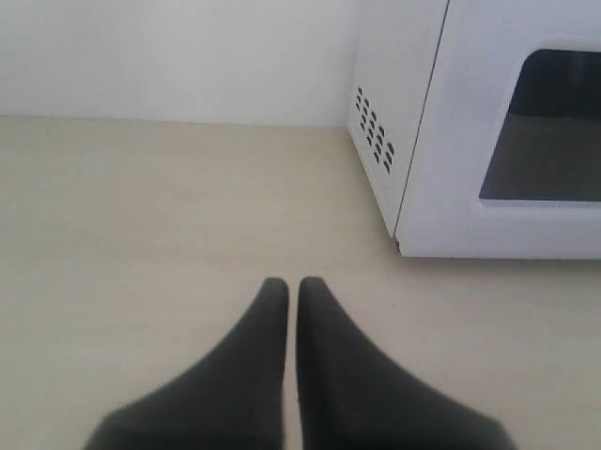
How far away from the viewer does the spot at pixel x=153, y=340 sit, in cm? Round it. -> 33
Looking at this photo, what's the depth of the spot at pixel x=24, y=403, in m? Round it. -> 0.29
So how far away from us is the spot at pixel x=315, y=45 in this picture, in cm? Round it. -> 60
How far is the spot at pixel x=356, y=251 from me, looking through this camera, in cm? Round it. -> 43
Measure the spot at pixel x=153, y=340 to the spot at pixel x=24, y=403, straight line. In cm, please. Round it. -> 8
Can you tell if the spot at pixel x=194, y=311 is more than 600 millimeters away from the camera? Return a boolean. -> False
